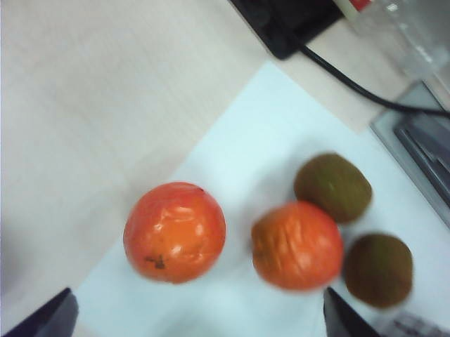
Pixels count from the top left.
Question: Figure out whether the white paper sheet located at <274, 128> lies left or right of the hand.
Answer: right

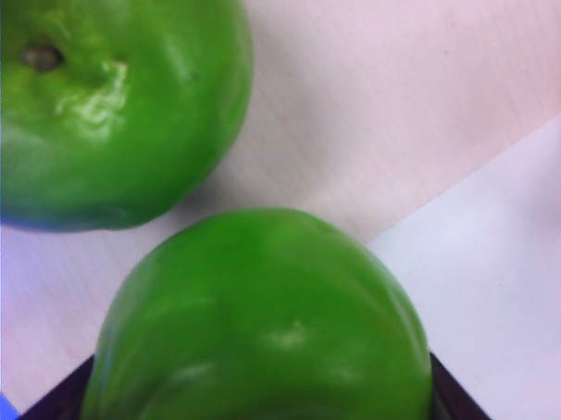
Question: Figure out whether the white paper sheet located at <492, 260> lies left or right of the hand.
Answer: right

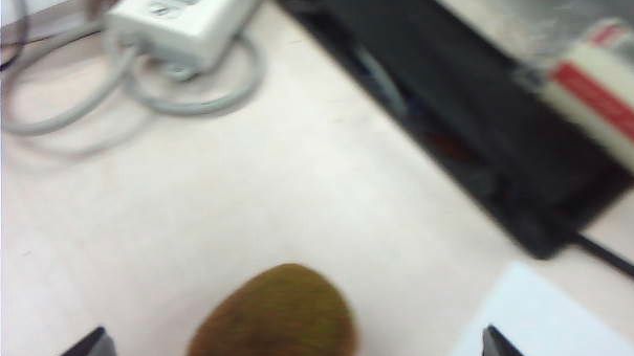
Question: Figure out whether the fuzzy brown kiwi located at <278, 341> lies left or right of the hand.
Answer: left

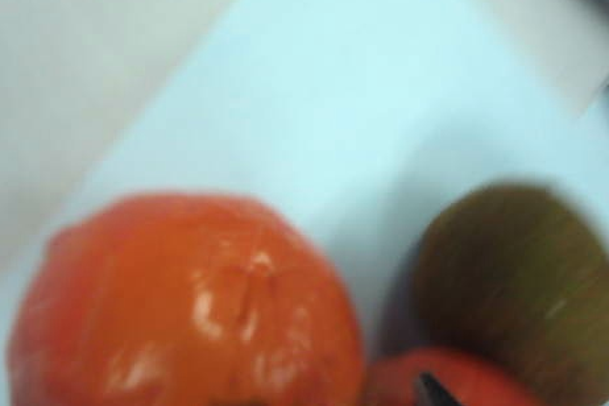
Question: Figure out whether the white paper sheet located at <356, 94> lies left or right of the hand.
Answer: right

